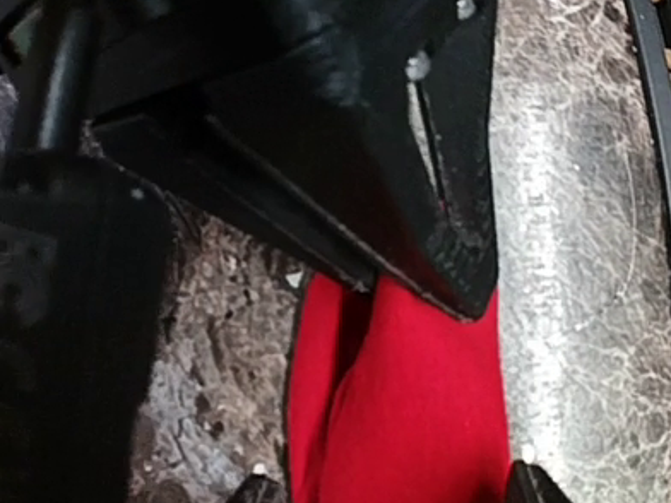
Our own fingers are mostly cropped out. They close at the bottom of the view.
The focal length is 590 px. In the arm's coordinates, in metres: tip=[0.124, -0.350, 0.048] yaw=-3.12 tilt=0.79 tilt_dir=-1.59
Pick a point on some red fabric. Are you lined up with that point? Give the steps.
Red fabric: pixel (394, 409)
Spot straight below the gripper: (392, 480)
Gap right in the picture: about 0.001 m
Gap up in the picture: about 0.015 m
Picture right, in the arm's axes = (cos(yaw), sin(yaw)) = (cos(-3.12), sin(-3.12)) = (-1.000, -0.022)
Picture up, in the arm's axes = (-sin(yaw), cos(yaw)) = (0.022, -1.000)
Move = gap right * picture right + gap up * picture up = 0.001 * (-1.000, -0.022) + 0.015 * (0.022, -1.000) = (-0.001, -0.015) m
Goal = tip + move = (0.124, -0.350) + (-0.001, -0.015) = (0.123, -0.365) m
Distance to move = sqrt((-0.001)^2 + (-0.015)^2) = 0.015 m
Lined up (within 0.02 m)? 0.015 < 0.02, so yes
